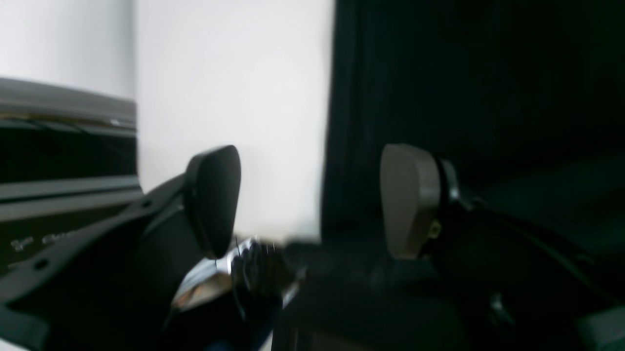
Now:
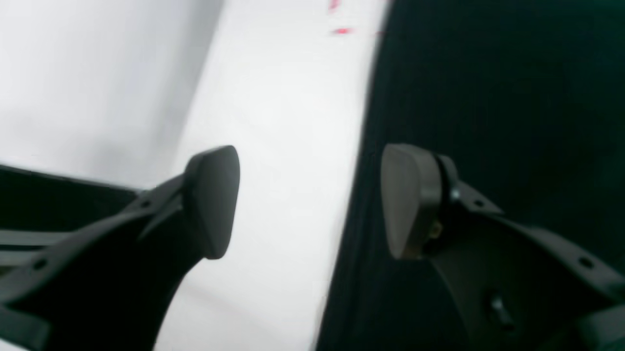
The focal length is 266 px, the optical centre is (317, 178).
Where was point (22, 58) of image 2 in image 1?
out of view
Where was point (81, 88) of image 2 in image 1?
out of view
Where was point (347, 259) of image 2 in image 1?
[345, 83]
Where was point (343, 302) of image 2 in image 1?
[345, 128]
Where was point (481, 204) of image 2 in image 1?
on the gripper
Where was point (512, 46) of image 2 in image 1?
out of view
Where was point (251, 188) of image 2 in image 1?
[231, 40]
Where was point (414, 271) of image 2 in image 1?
[421, 74]
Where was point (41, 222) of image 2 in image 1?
[66, 175]
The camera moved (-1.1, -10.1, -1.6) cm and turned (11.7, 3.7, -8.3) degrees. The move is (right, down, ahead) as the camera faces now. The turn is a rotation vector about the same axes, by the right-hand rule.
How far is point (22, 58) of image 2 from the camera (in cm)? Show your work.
In image 1: out of view, so can't triangulate
Depth by eye: about 32.8 cm
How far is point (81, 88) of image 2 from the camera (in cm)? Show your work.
In image 1: out of view, so can't triangulate
Depth by eye: about 38.4 cm
